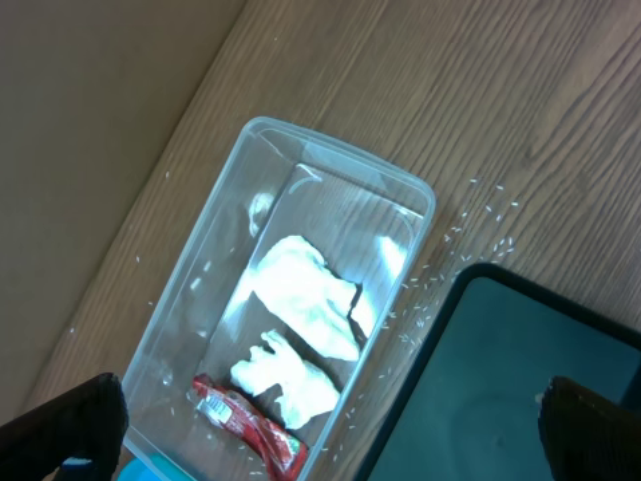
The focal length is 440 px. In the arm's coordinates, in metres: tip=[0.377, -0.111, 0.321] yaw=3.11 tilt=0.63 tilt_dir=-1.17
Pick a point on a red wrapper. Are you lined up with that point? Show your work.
Red wrapper: pixel (225, 407)
Spot straight below the gripper: (433, 321)
Gap right in the picture ~ -0.202 m
Gap up in the picture ~ -0.088 m
Picture right, in the arm's axes = (cos(yaw), sin(yaw)) = (cos(3.11), sin(3.11)) = (-1.000, 0.032)
Picture up, in the arm's axes = (-sin(yaw), cos(yaw)) = (-0.032, -1.000)
Move = gap right * picture right + gap up * picture up = -0.202 * (-1.000, 0.032) + (-0.088) * (-0.032, -1.000) = (0.205, 0.082) m
Target = tip + move = (0.377, -0.111) + (0.205, 0.082) = (0.582, -0.029) m
Distance to move = sqrt(0.205**2 + 0.082**2) = 0.221 m
Lined up (within 0.02 m)? 0.221 >= 0.02, so no
